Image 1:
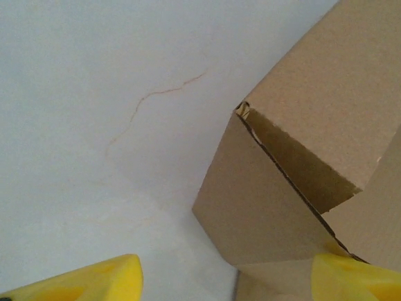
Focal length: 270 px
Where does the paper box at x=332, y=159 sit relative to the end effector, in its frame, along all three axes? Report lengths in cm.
3.3 to the right, then 3.7 up, then 0.9 forward

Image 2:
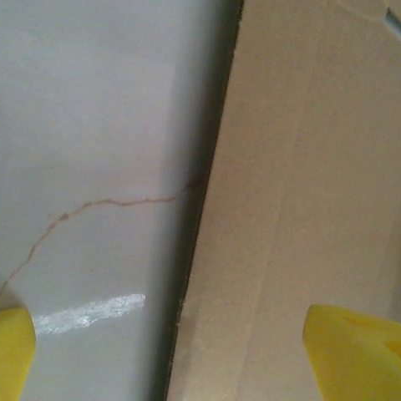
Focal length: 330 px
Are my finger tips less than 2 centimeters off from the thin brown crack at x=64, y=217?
Nope

